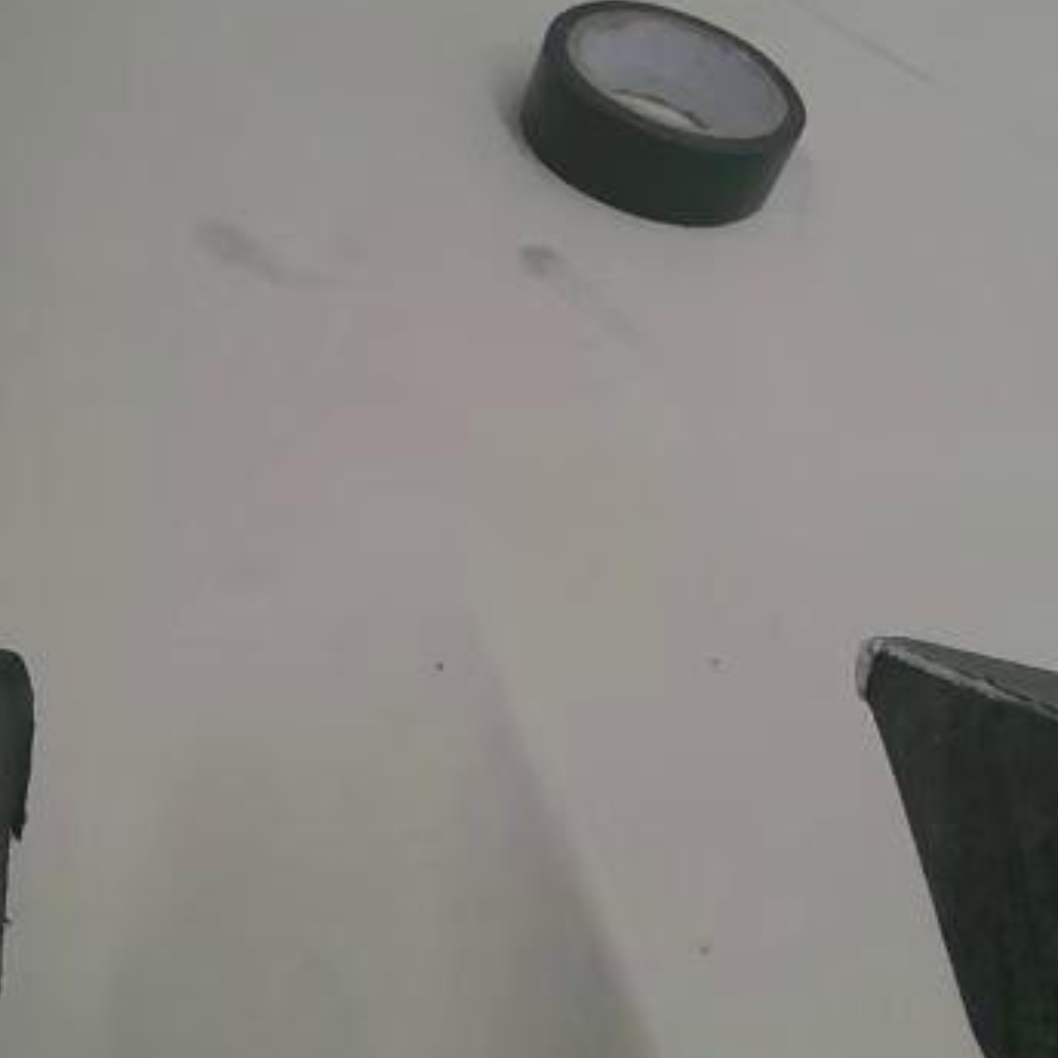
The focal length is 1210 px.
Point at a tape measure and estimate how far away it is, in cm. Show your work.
Location: (653, 136)
Endpoints: (537, 65), (782, 163)
Apparent size = √((782 − 537)² + (163 − 65)²) = 264 px
True size ≈ 5.1 cm
Depth = focal length × true size / apparent size = 1210 × 5.1 / 264 = 23.4 cm
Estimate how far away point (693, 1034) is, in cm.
12.6
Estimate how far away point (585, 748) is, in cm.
14.7
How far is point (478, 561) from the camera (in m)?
0.163
